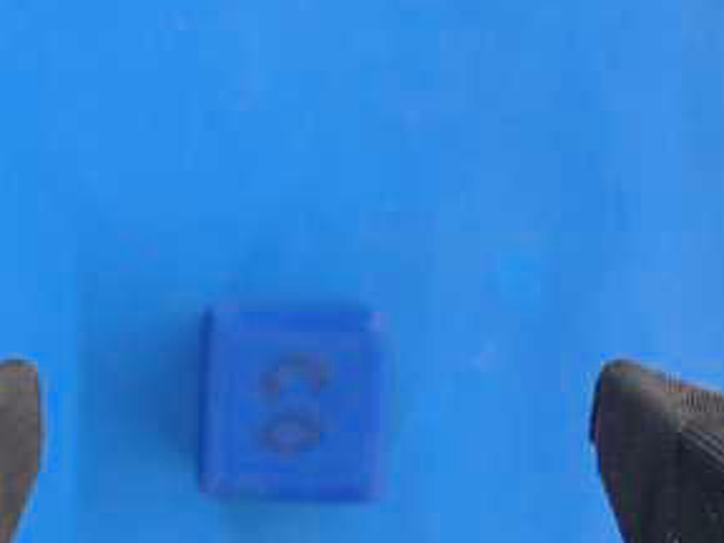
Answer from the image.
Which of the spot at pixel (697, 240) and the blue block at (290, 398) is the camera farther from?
spot at pixel (697, 240)
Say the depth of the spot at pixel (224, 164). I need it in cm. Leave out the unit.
36.2
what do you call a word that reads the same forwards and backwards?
it's called a palindrome.
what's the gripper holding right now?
nothing, it's open
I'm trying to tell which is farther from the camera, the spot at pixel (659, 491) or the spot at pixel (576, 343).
spot at pixel (576, 343)
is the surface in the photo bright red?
no, it's blue
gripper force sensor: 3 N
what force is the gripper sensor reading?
the gripper force sensor reads 3 newtons.
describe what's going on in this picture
a blue cube with faint dark markings on its face sits on a plain, lighter blue surface. dark gripper fingers poke in at the left and right edges, with the cube between them. the image is a bit blurry and there's not much else in view.
